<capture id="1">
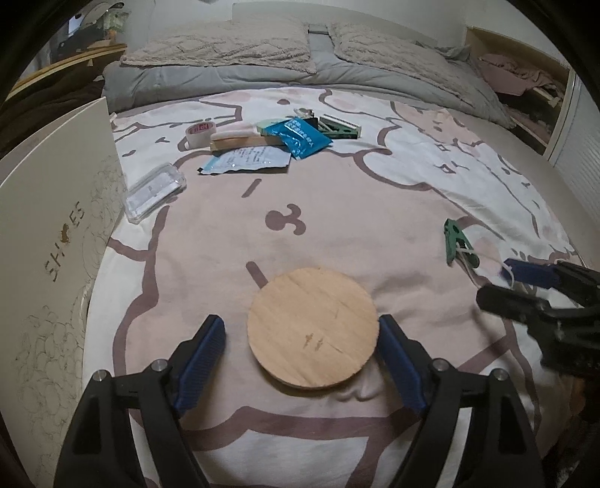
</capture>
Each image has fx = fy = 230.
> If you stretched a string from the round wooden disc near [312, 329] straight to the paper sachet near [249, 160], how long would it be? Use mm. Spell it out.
One hundred ninety-eight millimetres
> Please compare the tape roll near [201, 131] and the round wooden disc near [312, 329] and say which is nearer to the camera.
The round wooden disc
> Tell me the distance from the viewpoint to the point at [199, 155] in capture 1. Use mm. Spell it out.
Two hundred fifty millimetres
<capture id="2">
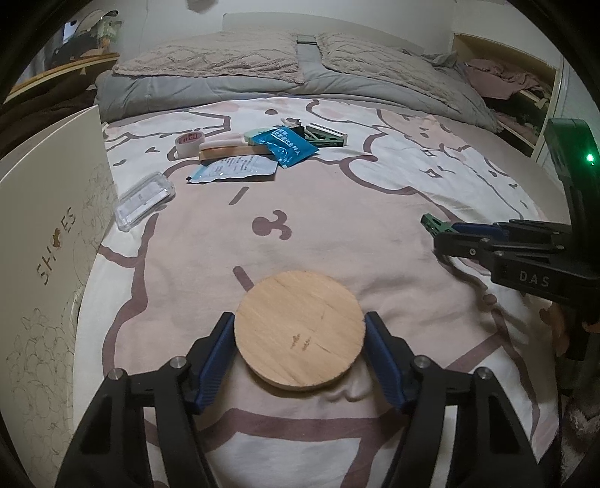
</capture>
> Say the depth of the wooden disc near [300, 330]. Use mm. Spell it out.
One hundred seven millimetres
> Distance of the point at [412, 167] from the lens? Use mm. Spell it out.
Two hundred eighty millimetres
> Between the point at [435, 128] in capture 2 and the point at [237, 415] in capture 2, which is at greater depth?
The point at [435, 128] in capture 2
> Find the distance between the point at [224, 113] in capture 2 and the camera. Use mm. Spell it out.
Three hundred seventy-seven millimetres
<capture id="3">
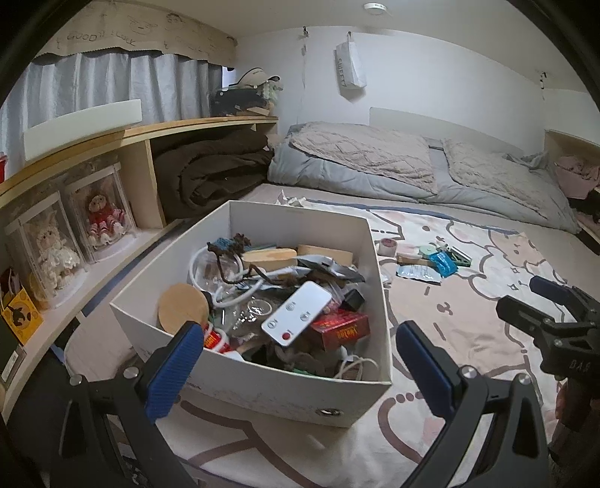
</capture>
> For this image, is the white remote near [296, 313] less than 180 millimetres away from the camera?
Nope
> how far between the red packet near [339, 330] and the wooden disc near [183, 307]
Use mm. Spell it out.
One hundred seventy-nine millimetres
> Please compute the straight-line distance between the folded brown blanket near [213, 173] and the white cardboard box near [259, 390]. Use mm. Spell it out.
Five hundred eighty-six millimetres
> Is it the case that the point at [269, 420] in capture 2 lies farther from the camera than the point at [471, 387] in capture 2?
Yep
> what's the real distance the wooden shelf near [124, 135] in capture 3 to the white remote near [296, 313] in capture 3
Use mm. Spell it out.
Five hundred fourteen millimetres
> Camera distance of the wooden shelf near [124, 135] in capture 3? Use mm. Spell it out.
Three hundred forty-seven millimetres
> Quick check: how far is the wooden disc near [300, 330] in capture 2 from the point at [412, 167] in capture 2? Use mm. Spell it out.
Two hundred eighty-seven millimetres
